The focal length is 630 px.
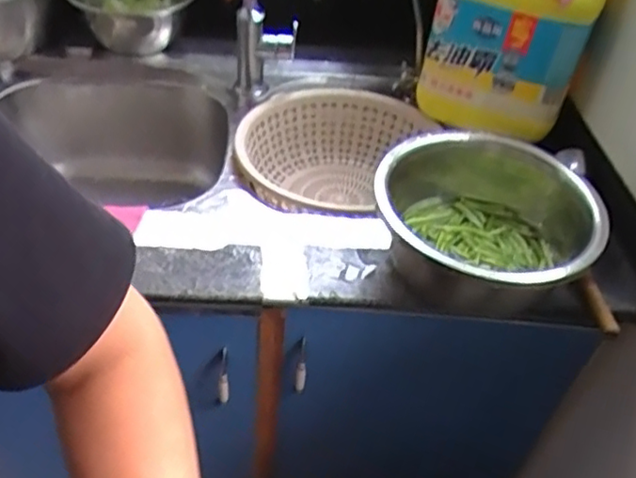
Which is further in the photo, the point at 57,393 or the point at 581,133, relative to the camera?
the point at 581,133

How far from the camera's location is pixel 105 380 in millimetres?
347

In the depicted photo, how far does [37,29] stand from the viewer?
948mm

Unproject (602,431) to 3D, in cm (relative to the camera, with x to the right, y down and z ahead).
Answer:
(34.9, 23.6, 77.4)

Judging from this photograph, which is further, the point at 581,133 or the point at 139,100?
the point at 139,100

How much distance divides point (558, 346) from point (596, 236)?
195 mm

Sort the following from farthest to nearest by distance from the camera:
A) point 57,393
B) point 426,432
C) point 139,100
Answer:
1. point 139,100
2. point 426,432
3. point 57,393

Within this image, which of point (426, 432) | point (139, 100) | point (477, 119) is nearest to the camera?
point (477, 119)

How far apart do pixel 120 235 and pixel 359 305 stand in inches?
14.49

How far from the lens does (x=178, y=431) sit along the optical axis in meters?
0.381

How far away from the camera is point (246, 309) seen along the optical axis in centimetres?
69.5

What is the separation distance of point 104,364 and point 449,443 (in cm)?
64.3

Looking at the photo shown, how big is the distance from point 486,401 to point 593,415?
128 mm

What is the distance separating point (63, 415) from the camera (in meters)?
0.355

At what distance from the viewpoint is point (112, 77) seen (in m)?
0.997

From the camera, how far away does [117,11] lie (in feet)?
3.070

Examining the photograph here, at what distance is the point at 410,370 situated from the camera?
0.835m

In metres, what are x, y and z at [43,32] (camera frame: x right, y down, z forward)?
(-0.423, -0.318, 0.972)

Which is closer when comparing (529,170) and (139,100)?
(529,170)

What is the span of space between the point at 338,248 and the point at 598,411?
0.380 meters

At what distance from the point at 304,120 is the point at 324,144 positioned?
0.159 ft

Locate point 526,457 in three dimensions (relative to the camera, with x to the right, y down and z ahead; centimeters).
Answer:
(28.0, 29.4, 84.7)

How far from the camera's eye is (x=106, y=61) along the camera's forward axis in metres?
0.992
